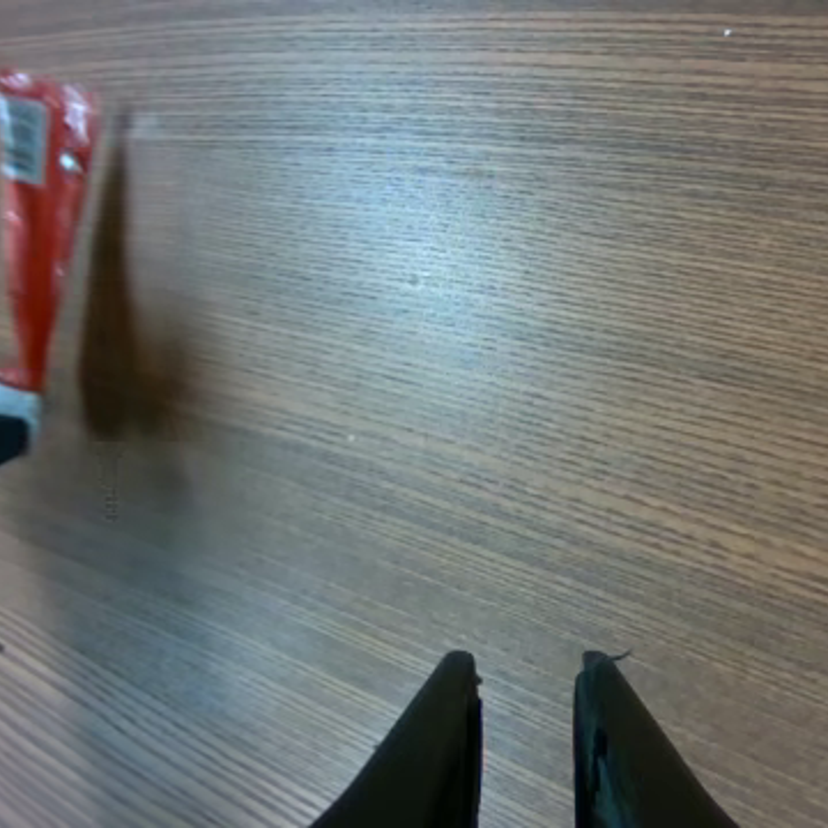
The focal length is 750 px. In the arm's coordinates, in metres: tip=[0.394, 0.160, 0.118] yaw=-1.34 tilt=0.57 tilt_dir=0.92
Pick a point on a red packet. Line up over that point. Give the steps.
Red packet: pixel (44, 106)
Spot straight below the gripper: (697, 535)
Gap right in the picture ≈ -0.258 m
Gap up in the picture ≈ 0.157 m
Picture right, in the arm's axes = (cos(yaw), sin(yaw)) = (cos(-1.34), sin(-1.34)) = (0.229, -0.973)
Picture up, in the arm's axes = (-sin(yaw), cos(yaw)) = (0.973, 0.229)
Move = gap right × picture right + gap up × picture up = -0.258 × (0.229, -0.973) + 0.157 × (0.973, 0.229) = (0.094, 0.287) m
Goal = tip + move = (0.394, 0.160) + (0.094, 0.287) = (0.488, 0.447) m
Length of the move = √(0.094² + 0.287²) = 0.302 m
Lined up already (within 0.02 m)? 0.302 ≥ 0.02, so no
